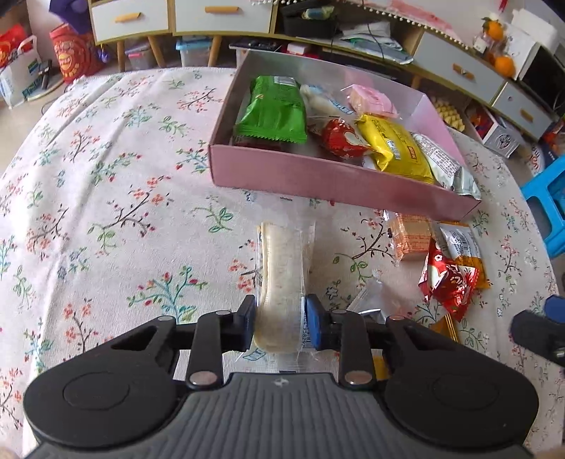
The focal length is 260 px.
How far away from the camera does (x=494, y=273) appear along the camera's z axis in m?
0.205

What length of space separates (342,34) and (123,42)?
2.853 feet

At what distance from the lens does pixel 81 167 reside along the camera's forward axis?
19.5 centimetres

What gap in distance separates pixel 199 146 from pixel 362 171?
144 mm

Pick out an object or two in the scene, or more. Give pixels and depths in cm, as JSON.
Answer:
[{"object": "floral tablecloth", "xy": [105, 211], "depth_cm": 17.8}, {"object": "shallow pink cardboard box", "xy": [335, 180], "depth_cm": 19.1}]

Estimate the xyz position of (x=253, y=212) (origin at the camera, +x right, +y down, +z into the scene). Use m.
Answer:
(-0.020, -0.021, 0.196)

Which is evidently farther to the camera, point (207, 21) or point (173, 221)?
point (207, 21)

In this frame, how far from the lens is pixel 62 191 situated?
0.180m

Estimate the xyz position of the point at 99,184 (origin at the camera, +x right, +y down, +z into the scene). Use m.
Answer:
(-0.160, -0.049, 0.189)

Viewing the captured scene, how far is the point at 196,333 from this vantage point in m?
0.081

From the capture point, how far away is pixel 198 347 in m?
0.073

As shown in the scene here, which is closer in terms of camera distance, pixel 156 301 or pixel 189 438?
pixel 189 438

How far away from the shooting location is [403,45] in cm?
73.5

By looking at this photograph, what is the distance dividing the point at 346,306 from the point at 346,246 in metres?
0.046

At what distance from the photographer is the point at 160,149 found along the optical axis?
215 millimetres

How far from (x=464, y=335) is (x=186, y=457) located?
0.734 ft

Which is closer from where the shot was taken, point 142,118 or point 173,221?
point 173,221

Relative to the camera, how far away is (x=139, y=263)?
163 mm
